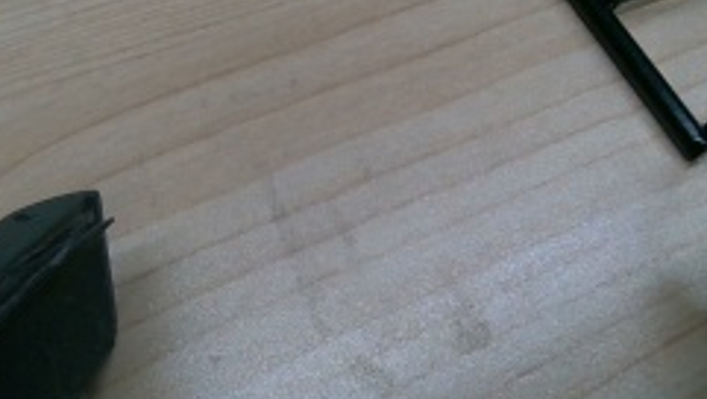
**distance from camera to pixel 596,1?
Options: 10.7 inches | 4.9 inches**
4.9 inches

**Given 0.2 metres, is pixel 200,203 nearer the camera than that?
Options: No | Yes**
Yes

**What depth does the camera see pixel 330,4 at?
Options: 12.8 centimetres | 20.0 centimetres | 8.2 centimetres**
12.8 centimetres

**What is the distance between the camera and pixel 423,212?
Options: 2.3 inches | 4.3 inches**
4.3 inches

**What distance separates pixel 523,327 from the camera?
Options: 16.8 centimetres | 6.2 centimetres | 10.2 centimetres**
10.2 centimetres

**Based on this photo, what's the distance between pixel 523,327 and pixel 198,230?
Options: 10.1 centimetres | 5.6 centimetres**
5.6 centimetres

